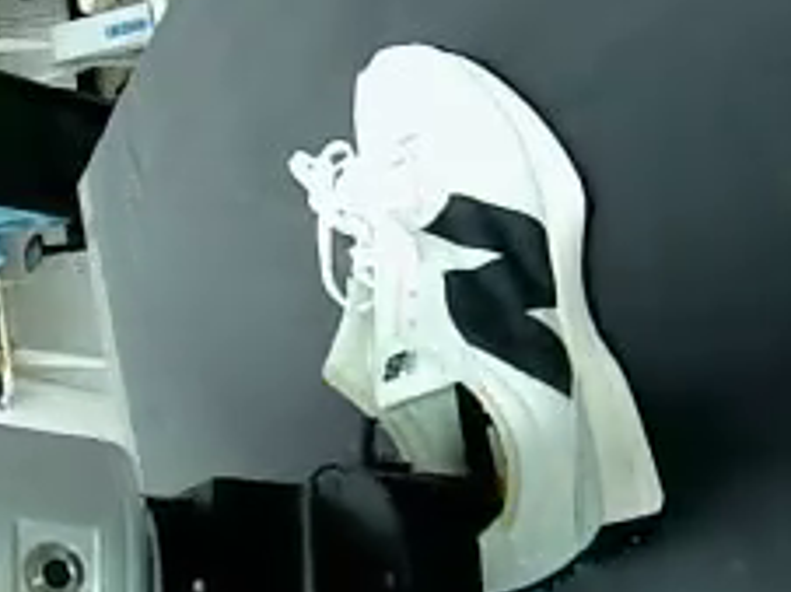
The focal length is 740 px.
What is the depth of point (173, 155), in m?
0.796
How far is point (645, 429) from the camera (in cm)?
32.7
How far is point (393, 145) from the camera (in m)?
0.359
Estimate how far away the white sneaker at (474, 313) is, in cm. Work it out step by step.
Actual span: about 12.7 cm
Endpoints: (329, 351), (583, 285)
Apparent span = sqrt((583 - 329)^2 + (351 - 285)^2) = 262 px
Distance = focal length * actual span / apparent span = 740 * 12.7 / 262 = 35.9 cm
